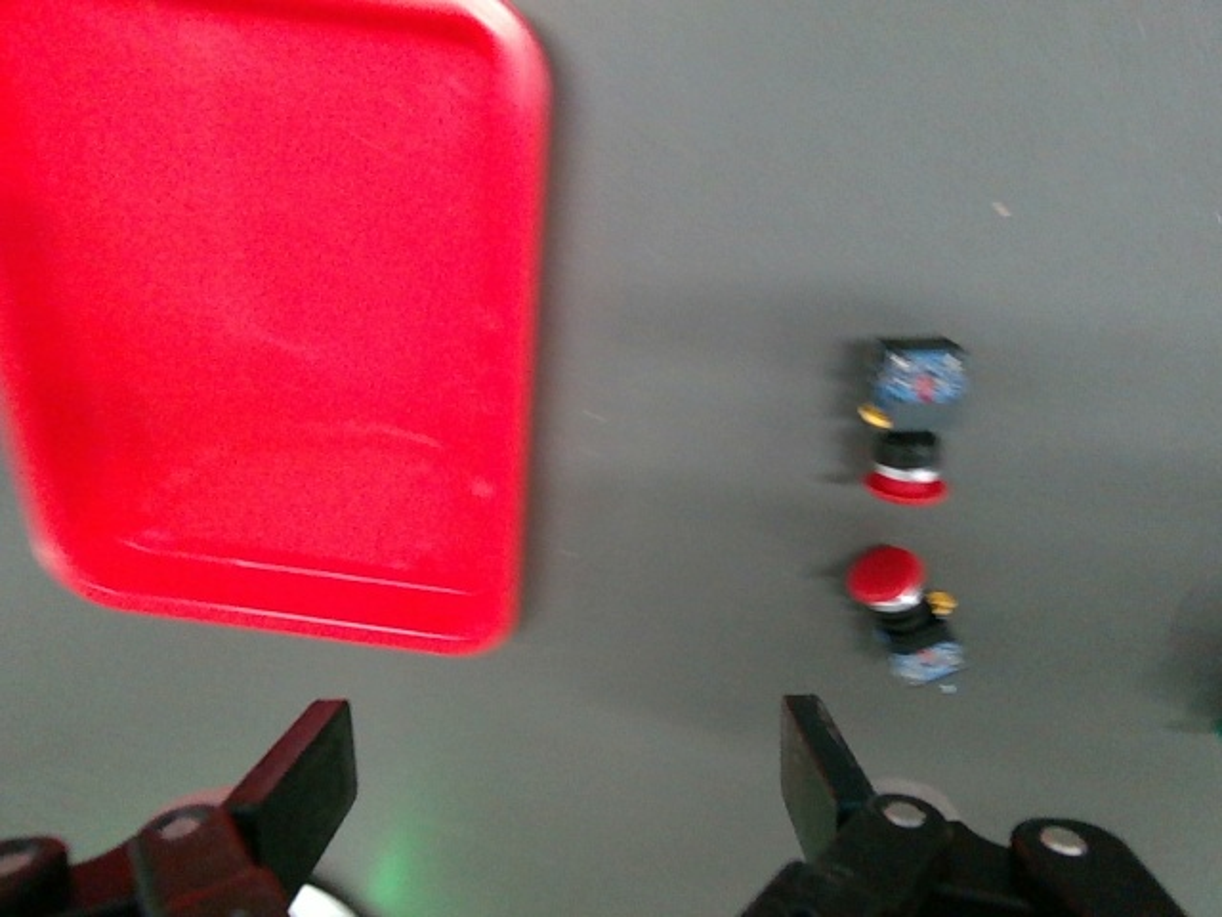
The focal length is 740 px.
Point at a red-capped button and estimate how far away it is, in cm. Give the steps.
Pixel: (884, 572)
Opposite edges: (848, 591), (917, 557)
Apparent size = sqrt((917 - 848)**2 + (591 - 557)**2) = 77 px
True size ~ 4.1 cm
Depth = focal length * true size / apparent size = 740 * 4.1 / 77 = 39.4 cm
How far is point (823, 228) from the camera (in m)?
0.339
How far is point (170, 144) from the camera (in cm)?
33.7
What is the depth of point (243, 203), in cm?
34.7
